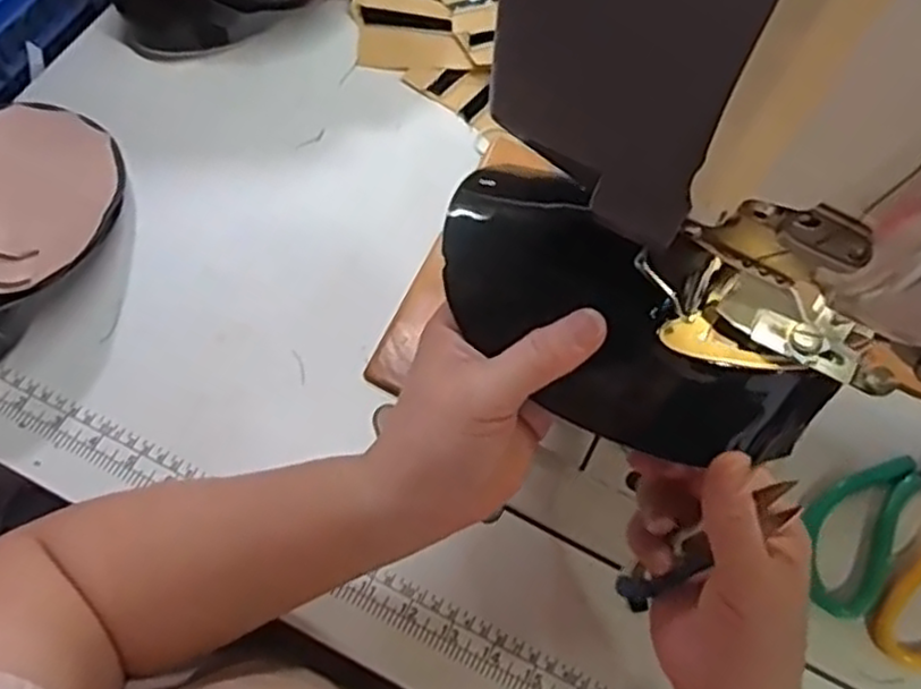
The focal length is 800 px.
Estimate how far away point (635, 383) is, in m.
0.317
